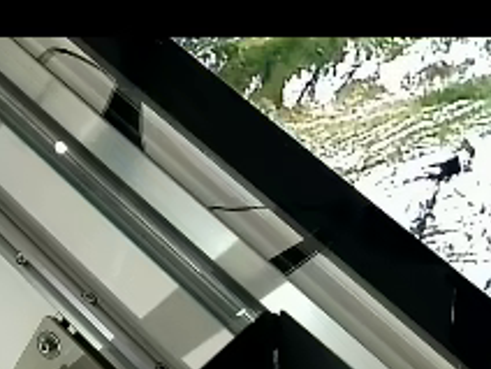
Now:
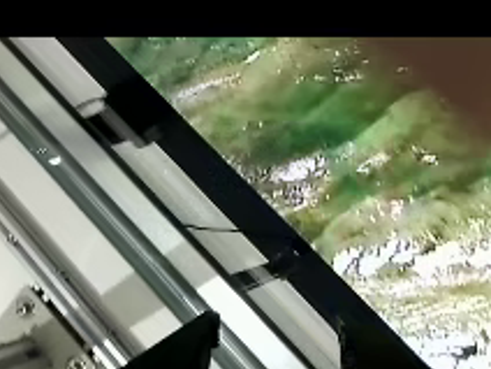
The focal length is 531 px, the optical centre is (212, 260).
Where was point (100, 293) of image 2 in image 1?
[140, 317]
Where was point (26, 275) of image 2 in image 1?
[45, 302]
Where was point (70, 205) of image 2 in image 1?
[89, 210]
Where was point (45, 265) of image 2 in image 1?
[66, 288]
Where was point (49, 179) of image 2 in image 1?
[59, 180]
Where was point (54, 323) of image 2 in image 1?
[87, 361]
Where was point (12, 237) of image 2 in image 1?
[22, 257]
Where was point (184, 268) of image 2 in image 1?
[244, 277]
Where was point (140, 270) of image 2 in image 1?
[187, 284]
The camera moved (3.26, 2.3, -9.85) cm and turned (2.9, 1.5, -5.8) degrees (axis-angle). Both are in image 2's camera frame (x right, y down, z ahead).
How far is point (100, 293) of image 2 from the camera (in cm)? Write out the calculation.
Same point in image 1: (140, 317)
Lens distortion: small
Corrected for the turn = (140, 317) rotated by (-2.9, -1.5, 5.8) degrees = (118, 336)
Shift in y = 336 - 293 = 43 px
Pixels from centre = 336 - 260 = 76 px
Depth = (focal length × move down - pixels from centre × move ahead) / shift = (531 × 2.3 - 76 × (-9.85)) / 43 = (1221.3 - (-748.6)) / 43 = 1969.9 / 43 = 45.8 cm
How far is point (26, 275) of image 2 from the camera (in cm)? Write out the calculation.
Same point in image 1: (45, 302)
Lens distortion: small
Corrected for the turn = (45, 302) rotated by (-2.9, -1.5, 5.8) degrees = (24, 312)
Shift in y = 312 - 275 = 37 px
Pixels from centre = 312 - 260 = 52 px
Depth = (focal length × move down - pixels from centre × move ahead) / shift = (531 × 2.3 - 52 × (-9.85)) / 37 = (1221.3 - (-512.2)) / 37 = 1733.5 / 37 = 46.9 cm
